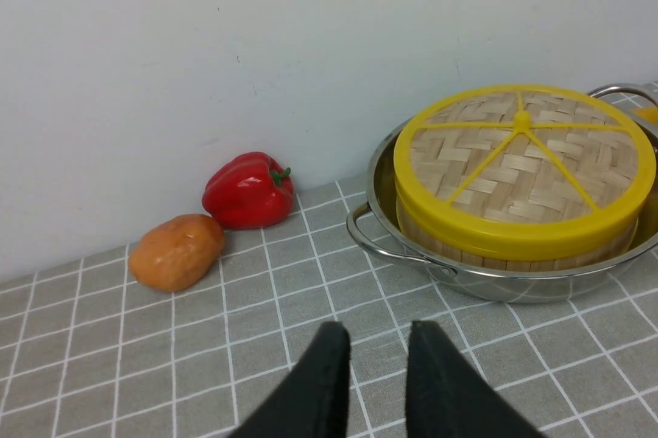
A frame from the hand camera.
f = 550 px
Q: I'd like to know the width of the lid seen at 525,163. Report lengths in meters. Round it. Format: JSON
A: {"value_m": 0.20}
